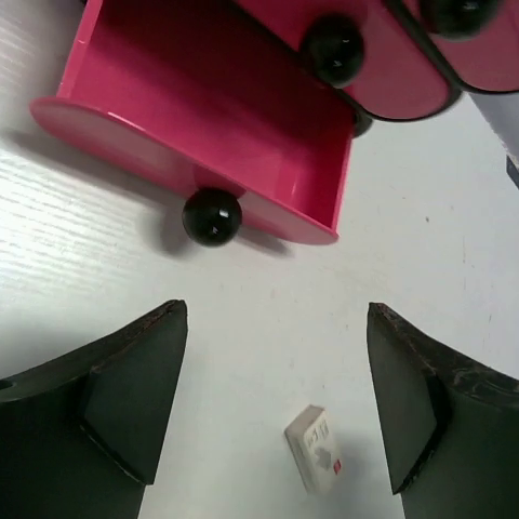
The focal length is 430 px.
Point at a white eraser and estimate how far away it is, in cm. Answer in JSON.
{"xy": [311, 440], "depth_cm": 29.1}
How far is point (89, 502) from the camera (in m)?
0.082
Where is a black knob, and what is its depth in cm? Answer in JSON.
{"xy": [213, 215], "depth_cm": 21.2}
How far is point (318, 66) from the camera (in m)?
0.191
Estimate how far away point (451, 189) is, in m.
0.526
